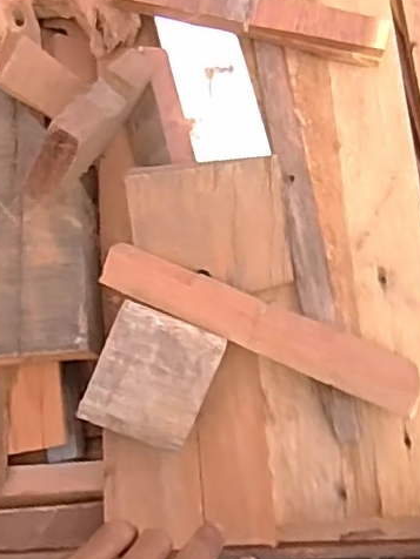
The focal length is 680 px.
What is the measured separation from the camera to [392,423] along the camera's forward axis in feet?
1.61

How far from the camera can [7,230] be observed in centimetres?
49.0

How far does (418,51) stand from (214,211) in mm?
223

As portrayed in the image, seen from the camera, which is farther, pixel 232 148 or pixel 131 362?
pixel 232 148

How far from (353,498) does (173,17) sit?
38.6 cm

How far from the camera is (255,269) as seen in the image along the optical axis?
50.2 centimetres

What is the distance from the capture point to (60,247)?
48.5 cm

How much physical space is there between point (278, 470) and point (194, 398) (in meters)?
0.10

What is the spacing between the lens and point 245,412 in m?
0.51

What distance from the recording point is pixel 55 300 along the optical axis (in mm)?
472

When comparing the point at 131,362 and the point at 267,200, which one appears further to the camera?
the point at 267,200

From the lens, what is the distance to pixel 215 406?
511mm

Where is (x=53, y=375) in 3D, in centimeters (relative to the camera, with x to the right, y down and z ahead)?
(-12.0, 7.1, 54.4)

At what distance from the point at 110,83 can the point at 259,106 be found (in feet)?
0.42

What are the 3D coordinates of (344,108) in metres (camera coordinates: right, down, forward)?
(0.108, -0.138, 0.534)

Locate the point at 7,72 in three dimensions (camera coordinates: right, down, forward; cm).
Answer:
(-14.5, -14.8, 47.2)

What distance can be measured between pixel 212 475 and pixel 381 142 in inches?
10.89

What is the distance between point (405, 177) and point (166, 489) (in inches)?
11.28

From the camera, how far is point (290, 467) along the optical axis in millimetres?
500

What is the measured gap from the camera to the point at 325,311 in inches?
19.67
